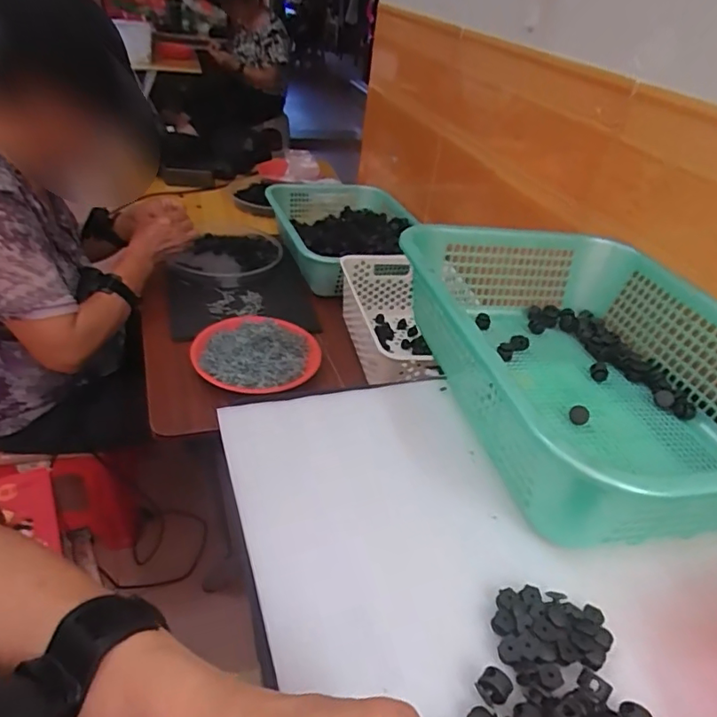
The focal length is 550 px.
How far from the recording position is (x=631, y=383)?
559mm

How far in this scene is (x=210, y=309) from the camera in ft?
3.119

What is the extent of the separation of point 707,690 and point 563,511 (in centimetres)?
12.1

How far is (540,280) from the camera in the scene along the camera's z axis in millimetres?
660

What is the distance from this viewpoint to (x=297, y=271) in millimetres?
1057

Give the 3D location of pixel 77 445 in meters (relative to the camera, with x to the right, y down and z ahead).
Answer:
(-0.487, 0.150, 0.948)

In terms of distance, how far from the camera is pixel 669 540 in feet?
1.323

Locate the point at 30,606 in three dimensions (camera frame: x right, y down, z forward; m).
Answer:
(-0.161, 0.122, 0.269)

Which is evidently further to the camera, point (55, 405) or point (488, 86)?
point (488, 86)

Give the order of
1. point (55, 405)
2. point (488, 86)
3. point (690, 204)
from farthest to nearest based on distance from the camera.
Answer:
point (488, 86) > point (55, 405) > point (690, 204)

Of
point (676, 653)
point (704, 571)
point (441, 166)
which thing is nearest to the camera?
point (676, 653)

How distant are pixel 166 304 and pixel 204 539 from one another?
1.976ft

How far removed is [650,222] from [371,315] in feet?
1.653

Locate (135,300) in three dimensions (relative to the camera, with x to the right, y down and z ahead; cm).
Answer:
(-37.0, -9.6, 90.7)

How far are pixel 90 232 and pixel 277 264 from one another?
0.373m

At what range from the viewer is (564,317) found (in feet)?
2.144

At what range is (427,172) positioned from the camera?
1.260 meters

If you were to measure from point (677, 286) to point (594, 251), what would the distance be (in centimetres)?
10.3

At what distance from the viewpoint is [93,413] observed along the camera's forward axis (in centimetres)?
90.4

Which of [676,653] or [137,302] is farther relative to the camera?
[137,302]

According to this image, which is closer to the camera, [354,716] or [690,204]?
[354,716]

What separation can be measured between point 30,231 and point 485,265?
623mm

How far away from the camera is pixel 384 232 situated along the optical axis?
1206 millimetres
